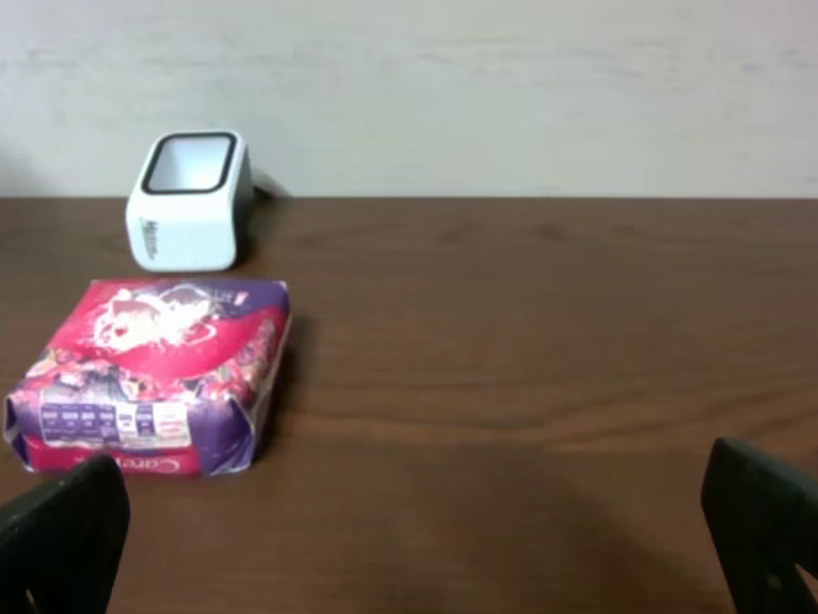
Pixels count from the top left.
(1) Do you know how wide the purple-and-red box at x=144, y=388 is? Use a full sentence.
Solution: The width of the purple-and-red box at x=144, y=388 is 0.121 meters.
(2) How far away from the viewer does the purple-and-red box at x=144, y=388 sit? Use a full sentence.
Solution: Seen from the camera, the purple-and-red box at x=144, y=388 lies at a depth of 0.281 meters.
